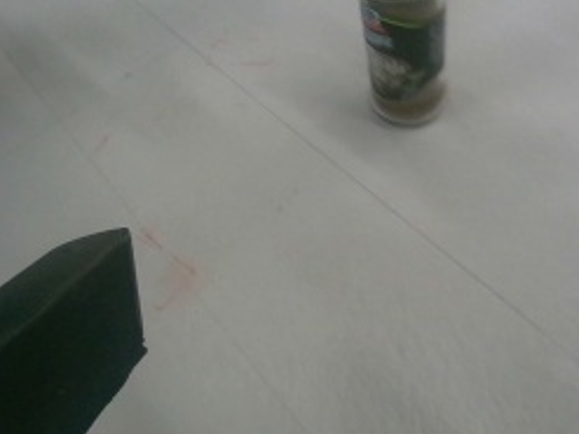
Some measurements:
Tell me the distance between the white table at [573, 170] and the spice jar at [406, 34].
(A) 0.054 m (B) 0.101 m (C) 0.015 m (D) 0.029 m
B
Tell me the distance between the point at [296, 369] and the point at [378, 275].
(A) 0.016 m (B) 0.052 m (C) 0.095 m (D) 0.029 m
B
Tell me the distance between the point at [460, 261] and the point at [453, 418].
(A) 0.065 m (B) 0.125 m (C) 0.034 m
A
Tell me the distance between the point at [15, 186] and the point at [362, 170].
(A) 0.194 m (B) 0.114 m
A
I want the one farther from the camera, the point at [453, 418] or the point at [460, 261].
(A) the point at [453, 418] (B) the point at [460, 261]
B
